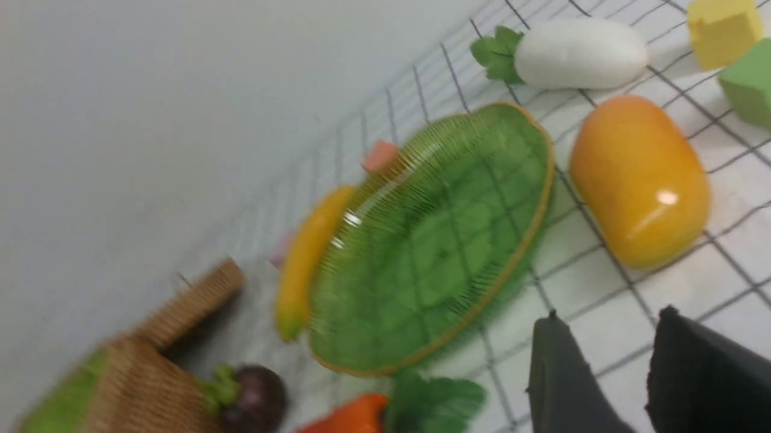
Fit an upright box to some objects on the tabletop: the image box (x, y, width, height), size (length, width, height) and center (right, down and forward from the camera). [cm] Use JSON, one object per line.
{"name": "orange toy fruit", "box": [569, 95, 142, 174], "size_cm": [9.6, 5.9, 5.3], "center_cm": [14.4, -1.8, 30.5]}

